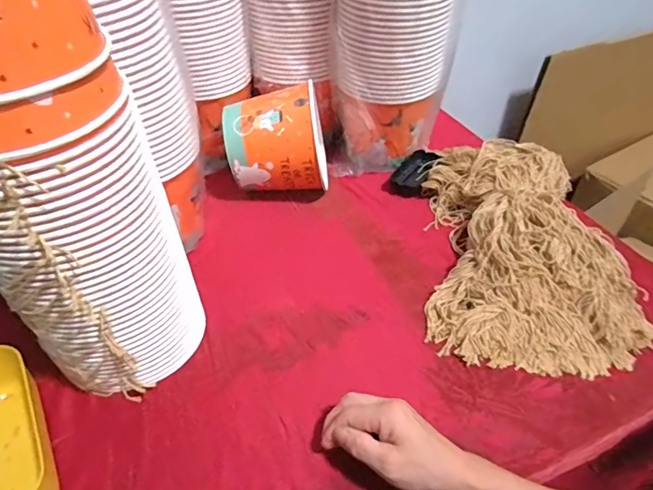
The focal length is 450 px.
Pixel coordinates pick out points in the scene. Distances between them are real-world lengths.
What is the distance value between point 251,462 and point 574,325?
1.294 ft

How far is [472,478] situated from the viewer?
35.8cm

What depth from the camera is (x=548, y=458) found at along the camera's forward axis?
0.422 metres

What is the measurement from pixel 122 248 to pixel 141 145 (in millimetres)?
95

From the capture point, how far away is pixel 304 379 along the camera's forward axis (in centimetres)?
48.8

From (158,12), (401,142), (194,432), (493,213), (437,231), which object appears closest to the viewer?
(194,432)

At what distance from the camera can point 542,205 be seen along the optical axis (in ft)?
1.966

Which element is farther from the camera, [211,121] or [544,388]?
[211,121]

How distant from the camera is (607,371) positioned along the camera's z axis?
1.614ft

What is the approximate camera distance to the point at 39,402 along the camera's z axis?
1.482 ft

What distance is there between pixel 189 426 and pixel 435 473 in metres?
0.253

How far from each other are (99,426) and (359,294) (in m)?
0.333

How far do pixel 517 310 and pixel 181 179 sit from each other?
445 millimetres

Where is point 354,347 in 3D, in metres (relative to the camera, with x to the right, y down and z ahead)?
(0.034, 0.123, 0.520)

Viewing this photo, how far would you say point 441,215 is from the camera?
0.706 m

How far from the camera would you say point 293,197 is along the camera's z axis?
0.734 meters

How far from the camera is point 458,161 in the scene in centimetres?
74.8

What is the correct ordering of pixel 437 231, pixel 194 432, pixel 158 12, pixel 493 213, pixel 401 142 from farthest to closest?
pixel 401 142
pixel 437 231
pixel 493 213
pixel 158 12
pixel 194 432

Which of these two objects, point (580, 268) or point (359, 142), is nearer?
point (580, 268)

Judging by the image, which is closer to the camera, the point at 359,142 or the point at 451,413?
the point at 451,413

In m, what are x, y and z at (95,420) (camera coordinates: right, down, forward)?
(-0.242, 0.185, 0.454)

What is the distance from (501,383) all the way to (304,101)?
1.504ft

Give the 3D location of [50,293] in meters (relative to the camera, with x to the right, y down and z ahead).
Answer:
(-0.229, 0.041, 0.370)
